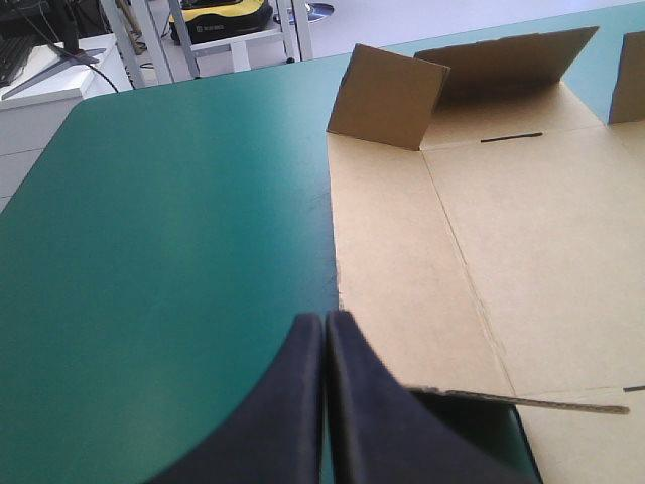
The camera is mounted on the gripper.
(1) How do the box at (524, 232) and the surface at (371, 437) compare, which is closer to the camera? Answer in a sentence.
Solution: Between the box at (524, 232) and the surface at (371, 437), the one closer to the camera is the surface at (371, 437).
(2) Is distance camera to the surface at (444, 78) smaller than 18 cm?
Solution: No.
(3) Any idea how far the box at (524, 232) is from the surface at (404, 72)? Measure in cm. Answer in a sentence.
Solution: Going straight from the box at (524, 232) to the surface at (404, 72) covers 16.3 cm.
